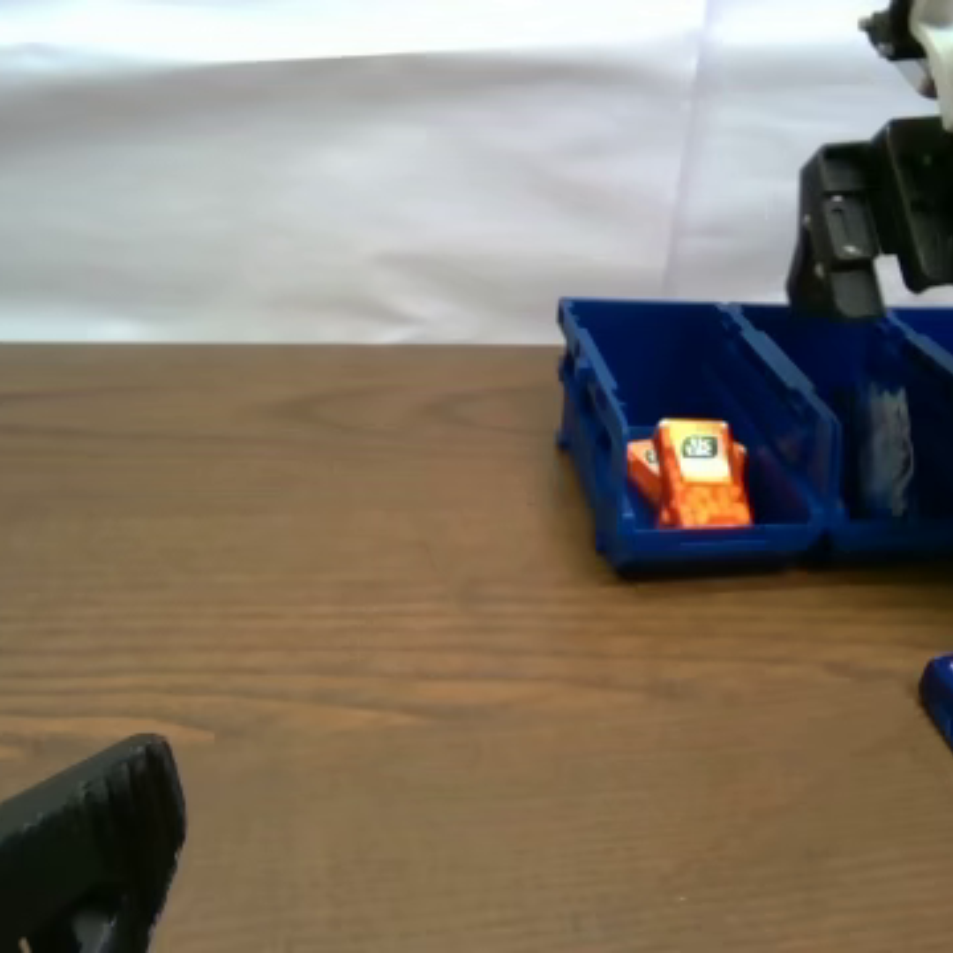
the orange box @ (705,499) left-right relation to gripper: right
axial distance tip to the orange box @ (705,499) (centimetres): 29
